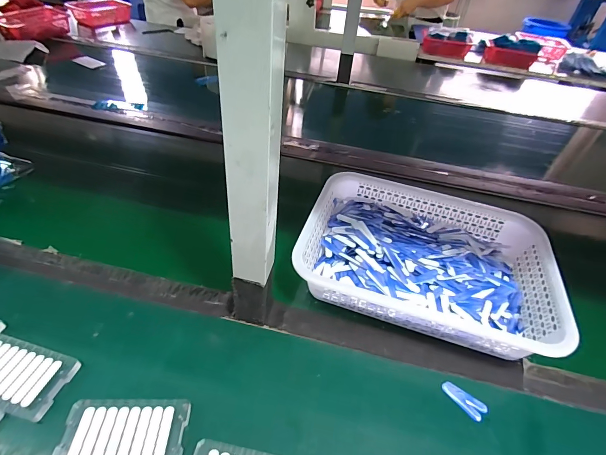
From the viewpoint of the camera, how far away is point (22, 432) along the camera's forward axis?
1.174 feet

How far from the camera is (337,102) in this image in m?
1.18

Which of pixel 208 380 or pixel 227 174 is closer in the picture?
pixel 227 174

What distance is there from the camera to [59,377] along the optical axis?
389 mm

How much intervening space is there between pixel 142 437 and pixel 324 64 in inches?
84.94

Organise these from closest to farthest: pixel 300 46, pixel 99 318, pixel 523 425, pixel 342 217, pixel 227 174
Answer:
1. pixel 227 174
2. pixel 523 425
3. pixel 99 318
4. pixel 342 217
5. pixel 300 46

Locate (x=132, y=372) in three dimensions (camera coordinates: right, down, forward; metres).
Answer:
(-0.206, 0.175, 0.409)

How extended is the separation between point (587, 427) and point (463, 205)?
1.104 feet

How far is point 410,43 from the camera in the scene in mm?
1468

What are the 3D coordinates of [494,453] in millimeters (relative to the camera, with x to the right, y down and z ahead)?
(214, 253, 380)

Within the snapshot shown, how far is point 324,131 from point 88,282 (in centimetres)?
93.9

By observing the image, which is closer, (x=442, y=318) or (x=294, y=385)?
(x=294, y=385)

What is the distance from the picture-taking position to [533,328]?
461 millimetres

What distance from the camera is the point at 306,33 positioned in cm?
156.7

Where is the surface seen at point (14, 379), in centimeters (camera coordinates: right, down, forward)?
(-32.4, 17.1, 38.1)

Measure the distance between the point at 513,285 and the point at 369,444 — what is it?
1.068 ft

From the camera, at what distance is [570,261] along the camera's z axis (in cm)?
169.5

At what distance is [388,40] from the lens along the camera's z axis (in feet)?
4.83

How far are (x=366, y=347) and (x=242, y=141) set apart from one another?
1.047 ft

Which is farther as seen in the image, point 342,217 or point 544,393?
point 342,217

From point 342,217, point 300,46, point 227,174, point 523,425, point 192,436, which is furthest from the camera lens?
point 300,46

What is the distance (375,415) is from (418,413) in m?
0.05

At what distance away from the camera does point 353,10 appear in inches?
39.66
